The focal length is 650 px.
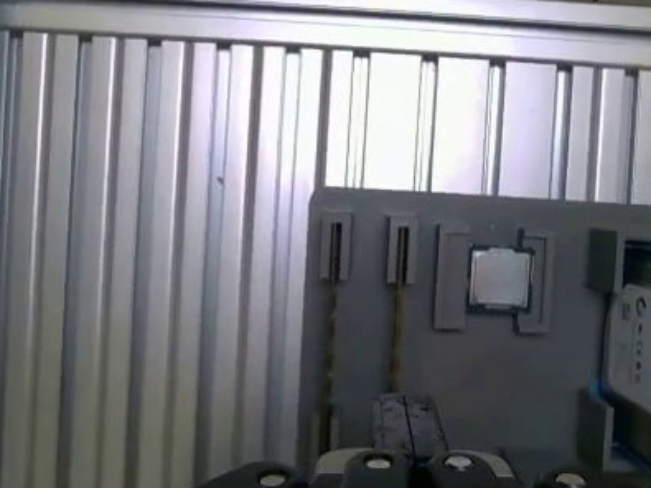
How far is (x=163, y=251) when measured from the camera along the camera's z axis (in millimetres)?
379

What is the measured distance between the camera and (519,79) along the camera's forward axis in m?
0.366

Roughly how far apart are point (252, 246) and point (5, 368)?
16.0cm

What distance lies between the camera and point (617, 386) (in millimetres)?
345

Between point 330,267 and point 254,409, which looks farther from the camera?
point 254,409

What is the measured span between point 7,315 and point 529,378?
303mm

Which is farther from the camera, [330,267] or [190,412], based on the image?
[190,412]

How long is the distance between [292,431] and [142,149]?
183 millimetres

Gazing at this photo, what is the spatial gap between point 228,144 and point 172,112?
0.037 meters

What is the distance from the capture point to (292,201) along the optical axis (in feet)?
1.229

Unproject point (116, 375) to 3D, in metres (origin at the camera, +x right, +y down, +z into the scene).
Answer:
(-0.120, 0.075, 0.383)

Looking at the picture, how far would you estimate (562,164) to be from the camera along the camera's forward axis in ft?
1.209

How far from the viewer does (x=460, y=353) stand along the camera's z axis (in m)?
0.369

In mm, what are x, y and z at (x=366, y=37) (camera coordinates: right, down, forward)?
(24, -119, 368)

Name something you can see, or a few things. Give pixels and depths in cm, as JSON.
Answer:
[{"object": "square processor chip", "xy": [500, 279], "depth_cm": 35.6}, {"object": "ribbed metal table", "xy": [157, 272], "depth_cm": 37.9}, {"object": "ram", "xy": [394, 337], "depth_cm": 36.8}]

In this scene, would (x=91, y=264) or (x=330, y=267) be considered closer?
(x=330, y=267)

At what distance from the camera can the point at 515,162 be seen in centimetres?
36.9

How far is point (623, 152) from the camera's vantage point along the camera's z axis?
0.368 m
